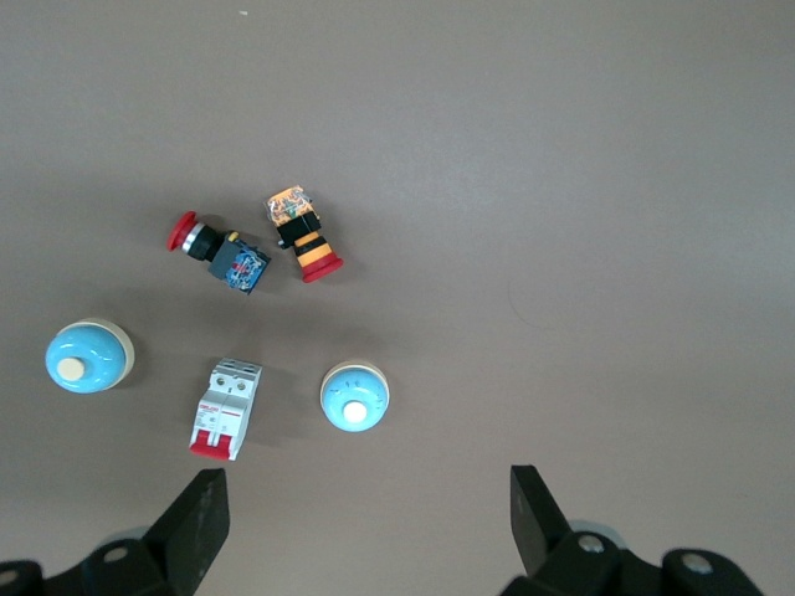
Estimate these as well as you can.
Which way is the white circuit breaker located at (225, 406) from the fingertips, left or right, and how far? Report lengths in inches. Round it. Don't use digits. Left five inches.
What is the forward (approach-axis) distance from the jaw tips to the white circuit breaker located at (225, 406)? Report lengths in inches. Round it. Don't use digits. Nine inches.
